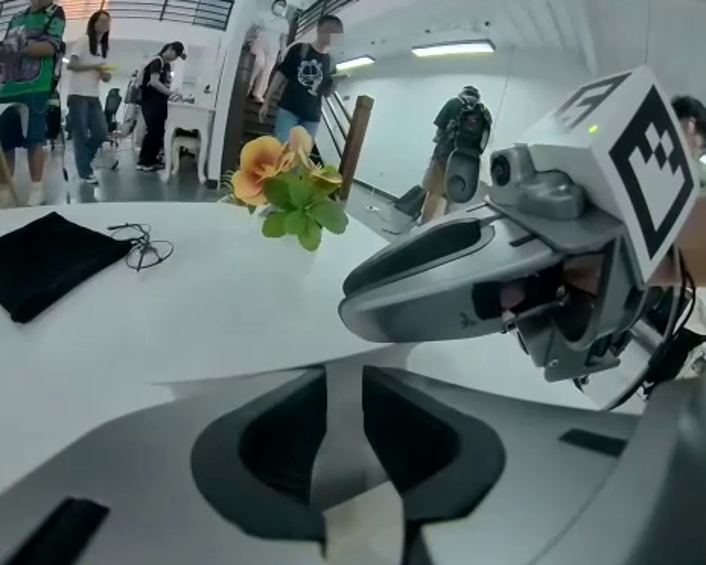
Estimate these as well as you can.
Question: Could you estimate how far the spot at pixel (353, 311) is from the camera in inches? Tell me briefly.
Answer: 4.2 inches, roughly.

Question: the depth at the spot at pixel (396, 43) in inches? Tell me briefly.
Answer: That's 94.6 inches.

Question: What distance separates the spot at pixel (384, 73) from the camera in inches? Tell me briefly.
Answer: About 123.1 inches from the camera.

Question: From the camera's point of view, how much farther is the spot at pixel (326, 291) than the spot at pixel (502, 154) in inches? Tell me briefly.
Answer: by 5.7 inches

Question: Tell me the distance from the viewpoint to the spot at pixel (338, 352). (Unit: inches) Tell me briefly.
Answer: 7.3 inches.

Question: Calculate the distance from the spot at pixel (442, 66) to the spot at pixel (502, 154). (Unit: inches) Tell me briefly.
Answer: About 157.3 inches.

Question: How far is it from the spot at pixel (338, 352) over to the spot at pixel (384, 73) in inches? Tell me briefly.
Answer: Approximately 189.4 inches.

